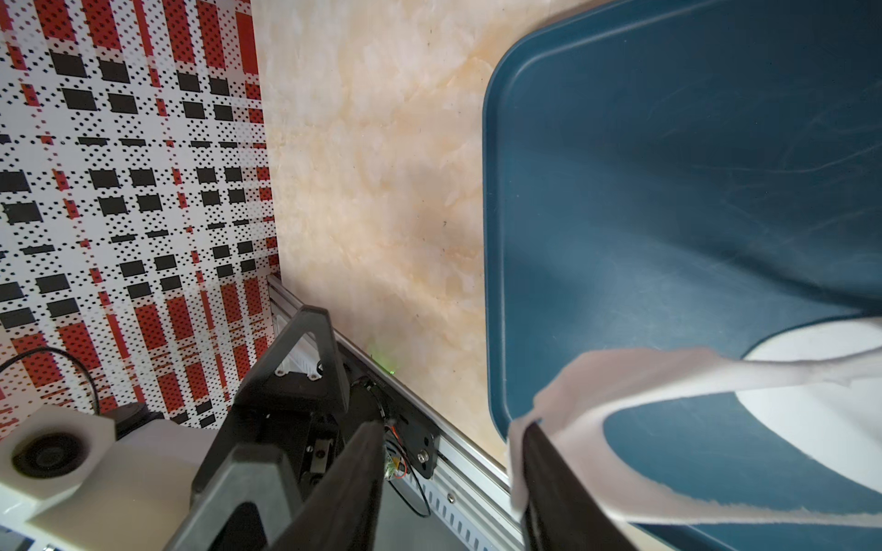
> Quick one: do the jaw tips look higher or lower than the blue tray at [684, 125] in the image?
lower
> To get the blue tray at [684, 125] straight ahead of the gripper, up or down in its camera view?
up
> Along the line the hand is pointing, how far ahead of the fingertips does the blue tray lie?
0.093 meters
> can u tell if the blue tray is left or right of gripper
right
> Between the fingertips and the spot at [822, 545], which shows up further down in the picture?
the spot at [822, 545]
